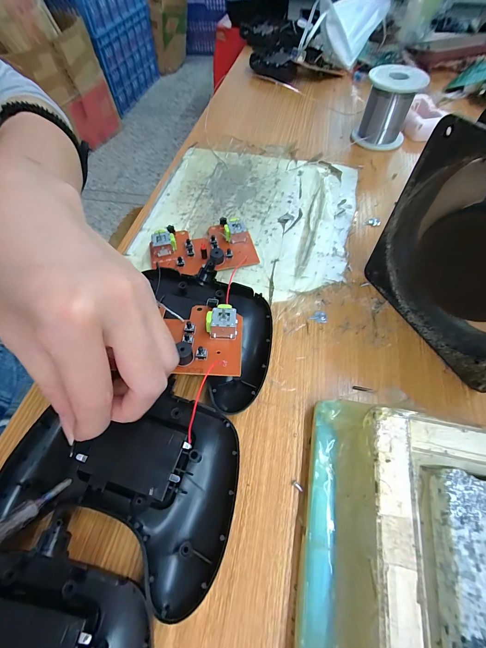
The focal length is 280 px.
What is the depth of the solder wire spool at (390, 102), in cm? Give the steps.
Edge pixels: (401, 64), (377, 150)
Physical size: about 10.3 cm
Apparent size = sqrt((401 - 377)^2 + (150 - 64)^2) = 89 px
Depth = focal length * physical size / apparent size = 280 * 10.3 / 89 = 32.4 cm
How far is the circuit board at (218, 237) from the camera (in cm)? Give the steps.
Edge pixels: (149, 254), (251, 239)
Physical size: about 8.9 cm
Apparent size = sqrt((251 - 149)^2 + (254 - 239)^2) = 103 px
Depth = focal length * physical size / apparent size = 280 * 8.9 / 103 = 24.2 cm
